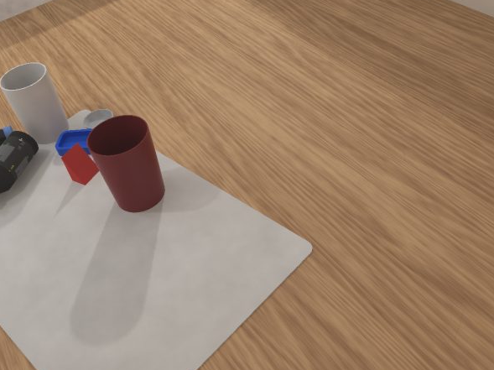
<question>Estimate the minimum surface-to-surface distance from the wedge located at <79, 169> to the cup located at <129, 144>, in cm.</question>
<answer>About 6.5 centimeters.</answer>
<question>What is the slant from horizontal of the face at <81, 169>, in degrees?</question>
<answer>About 61°.</answer>
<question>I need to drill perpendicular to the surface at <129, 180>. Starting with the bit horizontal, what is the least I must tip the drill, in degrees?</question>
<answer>About 3°.</answer>
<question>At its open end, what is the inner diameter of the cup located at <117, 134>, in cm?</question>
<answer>About 9.0 centimeters.</answer>
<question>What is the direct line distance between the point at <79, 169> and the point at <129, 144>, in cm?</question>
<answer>About 11.5 centimeters.</answer>
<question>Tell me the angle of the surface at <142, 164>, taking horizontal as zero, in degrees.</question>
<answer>About 88°.</answer>
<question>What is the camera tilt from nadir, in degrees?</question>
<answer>About 45°.</answer>
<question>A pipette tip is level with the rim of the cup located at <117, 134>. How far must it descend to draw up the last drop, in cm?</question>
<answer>About 12.3 centimeters.</answer>
